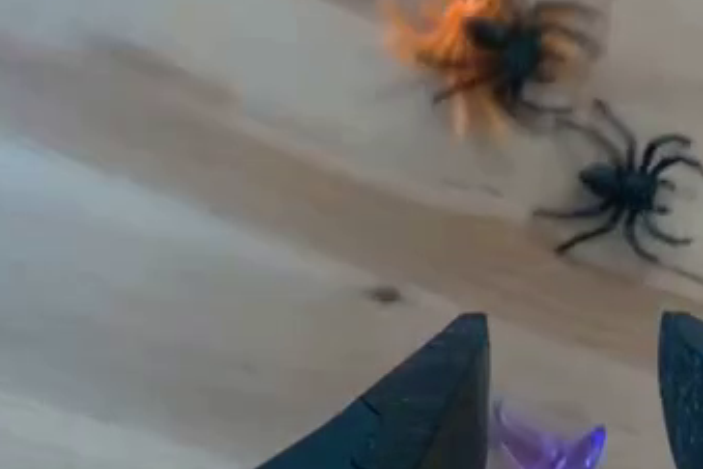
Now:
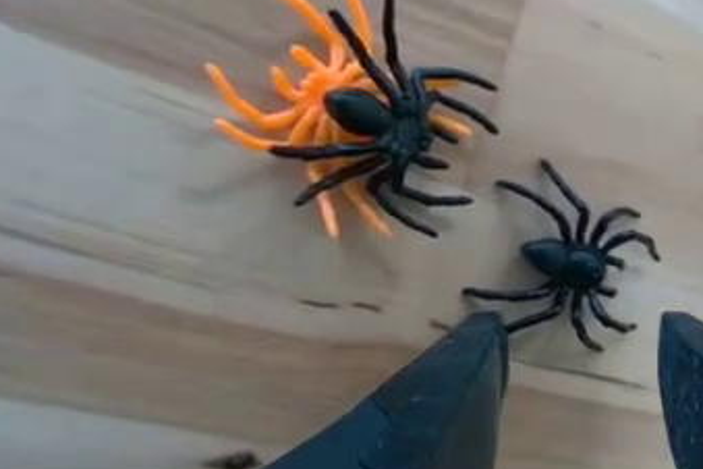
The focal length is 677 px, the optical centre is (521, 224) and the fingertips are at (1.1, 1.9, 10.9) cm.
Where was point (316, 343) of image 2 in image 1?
[449, 214]
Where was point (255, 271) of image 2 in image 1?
[407, 153]
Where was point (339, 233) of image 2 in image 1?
[467, 129]
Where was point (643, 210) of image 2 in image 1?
[699, 136]
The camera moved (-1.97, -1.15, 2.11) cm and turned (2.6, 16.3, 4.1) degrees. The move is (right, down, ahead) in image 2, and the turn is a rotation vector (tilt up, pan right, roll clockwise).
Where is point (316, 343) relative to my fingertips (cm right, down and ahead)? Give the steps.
Match in image 1: (449, 214)
Lens distortion: small
Corrected for the turn = (449, 214) rotated by (-2.6, -16.3, -4.1) degrees = (243, 258)
Parallax in y = 258 - 343 = -85 px
Pixels from centre = 258 - 224 = 34 px
Depth = (focal length × move down - pixels from centre × move ahead) / parallax = (677 × (-1.15) - 34 × 2.11) / (-85) = (-778.55 - 71.74) / (-85) = -850.29 / (-85) = 10.0 cm
Right of the camera = (x - centre x) × depth / focal length = (316 - 521) × 10.0 / 677 = -3.0 cm
Down from the camera = (y - centre y) × depth / focal length = (343 - 224) × 10.0 / 677 = 1.8 cm
From the fingertips = (right, down, depth) - fingertips = (-3.0, 1.8, 10.0) - (1.1, 1.9, 10.9) = (-4.1, -0.1, -0.9) cm
Between the fingers? maybe
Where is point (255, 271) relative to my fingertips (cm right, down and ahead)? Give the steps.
Match in image 1: (407, 153)
Lens distortion: small
Corrected for the turn = (407, 153) rotated by (-2.6, -16.3, -4.1) degrees = (190, 195)
Parallax in y = 195 - 271 = -76 px
Pixels from centre = 195 - 224 = -29 px
Depth = (focal length × move down - pixels from centre × move ahead) / parallax = (677 × (-1.15) - (-29) × 2.11) / (-76) = (-778.55 - (-61.19)) / (-76) = -717.36 / (-76) = 9.4 cm
Right of the camera = (x - centre x) × depth / focal length = (255 - 521) × 9.4 / 677 = -3.7 cm
Down from the camera = (y - centre y) × depth / focal length = (271 - 224) × 9.4 / 677 = 0.7 cm
From the fingertips = (right, down, depth) - fingertips = (-3.7, 0.7, 9.4) - (1.1, 1.9, 10.9) = (-4.8, -1.2, -1.5) cm
Between the fingers? maybe
